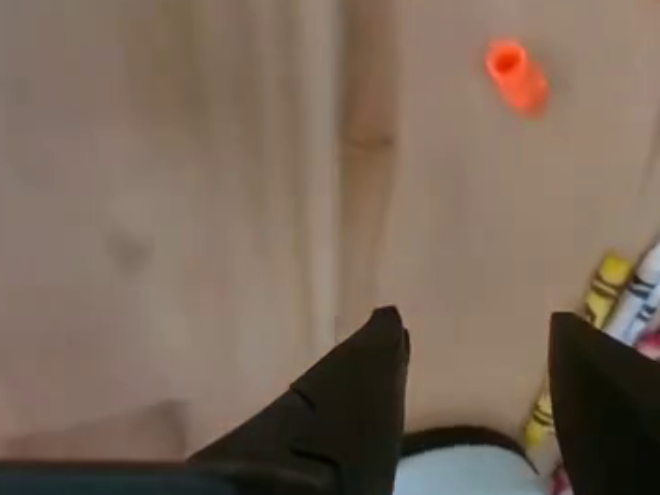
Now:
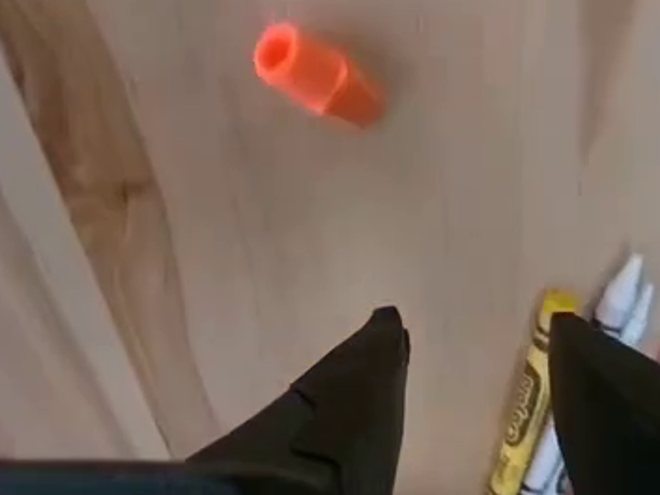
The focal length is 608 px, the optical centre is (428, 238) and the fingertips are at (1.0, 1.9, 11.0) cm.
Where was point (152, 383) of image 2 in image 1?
[344, 285]
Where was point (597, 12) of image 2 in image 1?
out of view
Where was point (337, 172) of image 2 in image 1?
[507, 148]
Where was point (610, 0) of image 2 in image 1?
out of view
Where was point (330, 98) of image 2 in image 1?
[530, 98]
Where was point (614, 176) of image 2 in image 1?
out of view
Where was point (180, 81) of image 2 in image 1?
[435, 73]
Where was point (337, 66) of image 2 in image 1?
[540, 76]
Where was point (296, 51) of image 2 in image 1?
[524, 64]
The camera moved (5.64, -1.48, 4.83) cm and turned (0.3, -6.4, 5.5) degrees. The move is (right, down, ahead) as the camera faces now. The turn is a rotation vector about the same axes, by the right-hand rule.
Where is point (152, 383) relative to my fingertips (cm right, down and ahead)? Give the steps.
Same point in image 1: (344, 285)
Lens distortion: small
Corrected for the turn = (344, 285) rotated by (-0.3, 6.4, -5.5) degrees = (417, 292)
Shift in x = 417 - 152 = 265 px
Pixels from centre = 417 - 428 = -11 px
Depth = (focal length * move right - pixels from centre * move ahead) / shift = (608 * 5.64 - (-11) * 4.83) / 265 = (3429.12 - (-53.13)) / 265 = 3482.25 / 265 = 13.1 cm
Right of the camera = (x - centre x) * depth / focal length = (152 - 428) * 13.1 / 608 = -5.9 cm
Down from the camera = (y - centre y) * depth / focal length = (383 - 238) * 13.1 / 608 = 3.1 cm
Offset = (right, down, depth) - fingertips = (-5.9, 3.1, 13.1) - (1.0, 1.9, 11.0) = (-6.9, 1.2, 2.1) cm
Would closing now pinch that exact spot? no
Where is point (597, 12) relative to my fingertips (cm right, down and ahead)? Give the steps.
Same point in image 1: out of view, so can't triangulate
Estimated depth ≈ 12.4 cm
Right of the camera = (x - centre x) * depth / focal length = (597 - 428) * 12.4 / 608 = 3.4 cm
Down from the camera = (y - centre y) * depth / focal length = (12 - 238) * 12.4 / 608 = -4.6 cm
Offset = (right, down, depth) - fingertips = (3.4, -4.6, 12.4) - (1.0, 1.9, 11.0) = (2.4, -6.5, 1.4) cm
Would closing now pinch that exact spot? no
